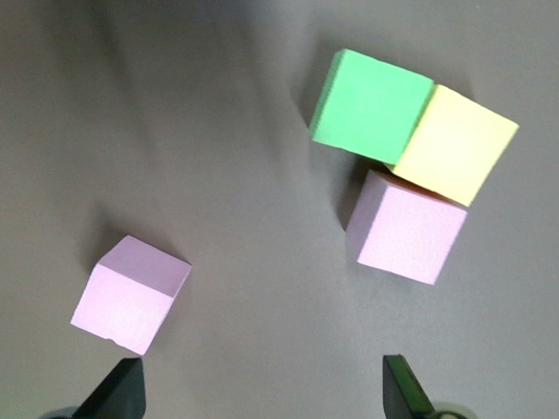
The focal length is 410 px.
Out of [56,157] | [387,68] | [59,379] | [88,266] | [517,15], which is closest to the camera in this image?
[387,68]

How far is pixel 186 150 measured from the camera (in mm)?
329

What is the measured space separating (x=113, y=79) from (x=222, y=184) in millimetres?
116

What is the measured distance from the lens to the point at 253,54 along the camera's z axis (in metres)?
0.31

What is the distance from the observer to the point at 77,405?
0.41m

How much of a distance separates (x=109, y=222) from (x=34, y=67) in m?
0.13

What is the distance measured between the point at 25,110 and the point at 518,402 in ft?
1.71

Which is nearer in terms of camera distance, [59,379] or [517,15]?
[517,15]

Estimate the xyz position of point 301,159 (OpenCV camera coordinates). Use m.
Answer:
(0.018, -0.040, 0.328)

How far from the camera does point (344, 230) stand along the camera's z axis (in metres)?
0.34

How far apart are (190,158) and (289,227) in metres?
0.10

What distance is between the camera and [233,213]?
34.3 cm

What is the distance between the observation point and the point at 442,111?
0.849 ft

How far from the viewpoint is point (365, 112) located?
260mm

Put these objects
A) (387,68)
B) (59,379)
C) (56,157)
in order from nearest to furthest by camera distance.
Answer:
(387,68), (56,157), (59,379)

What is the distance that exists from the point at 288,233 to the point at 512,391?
277mm

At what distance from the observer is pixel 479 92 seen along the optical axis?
30.9 cm

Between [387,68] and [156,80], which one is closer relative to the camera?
[387,68]

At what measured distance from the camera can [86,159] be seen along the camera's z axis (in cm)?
33.4

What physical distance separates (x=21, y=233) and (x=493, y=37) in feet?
1.36

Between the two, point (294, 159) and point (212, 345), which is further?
point (212, 345)

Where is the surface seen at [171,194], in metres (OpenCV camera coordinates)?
(-0.090, -0.013, 0.340)

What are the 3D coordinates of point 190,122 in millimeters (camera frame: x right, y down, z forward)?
(-70, -69, 322)
